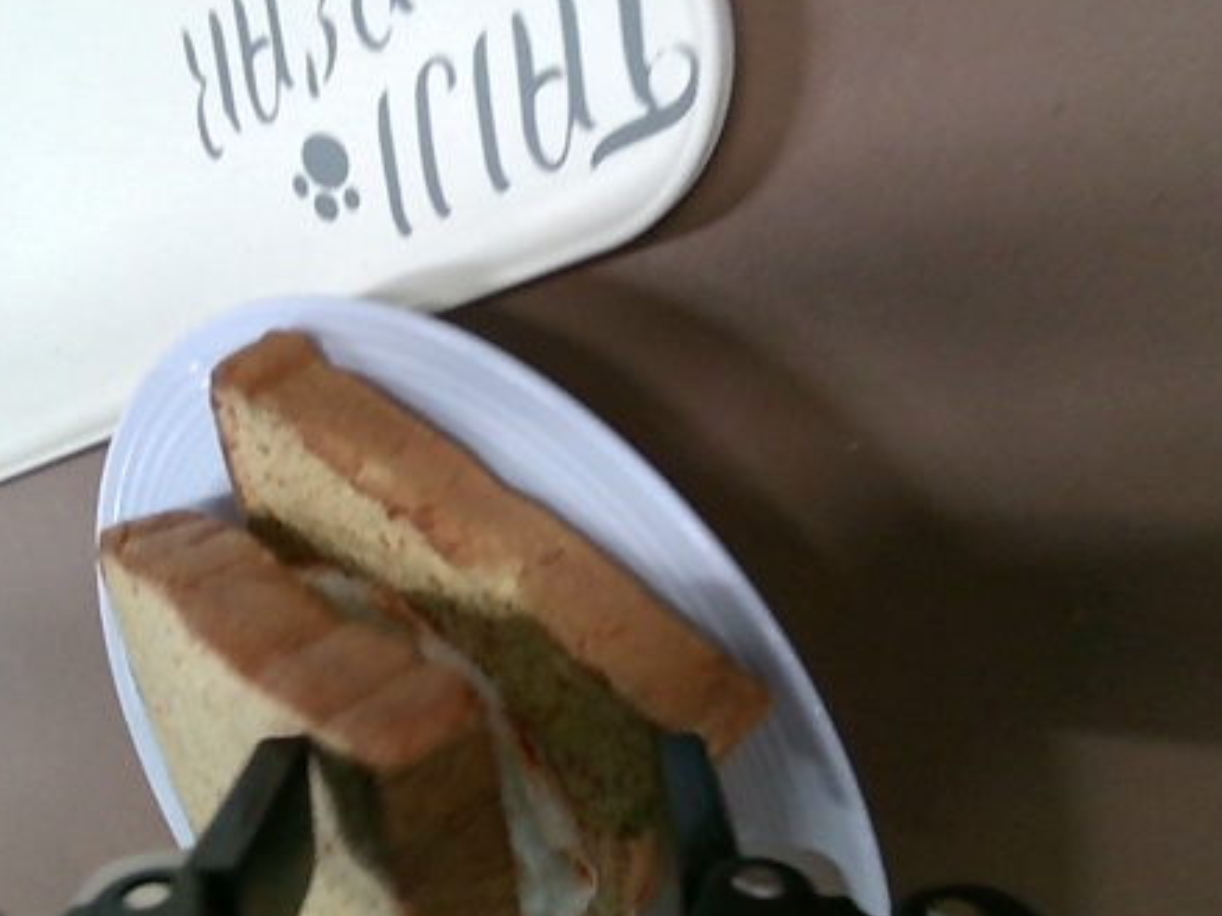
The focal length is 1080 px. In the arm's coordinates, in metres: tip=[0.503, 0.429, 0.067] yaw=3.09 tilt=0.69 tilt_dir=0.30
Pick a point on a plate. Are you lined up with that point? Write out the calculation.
Plate: pixel (535, 435)
Spot straight below the gripper: (480, 783)
Gap right in the picture ≈ -0.015 m (measured parallel to the ground, though from here the point appears right of the landing spot)
Gap up in the picture ≈ 0.042 m
Picture right, in the arm's axes = (cos(yaw), sin(yaw)) = (cos(3.09), sin(3.09)) = (-0.999, 0.052)
Picture up, in the arm's axes = (-sin(yaw), cos(yaw)) = (-0.052, -0.999)
Move = gap right × picture right + gap up × picture up = -0.015 × (-0.999, 0.052) + 0.042 × (-0.052, -0.999) = (0.013, -0.043) m
Target = tip + move = (0.503, 0.429) + (0.013, -0.043) = (0.516, 0.386) m
Length of the move = √(0.013² + (-0.043)²) = 0.045 m
Lined up (within 0.02 m)? 0.045 ≥ 0.02, so no
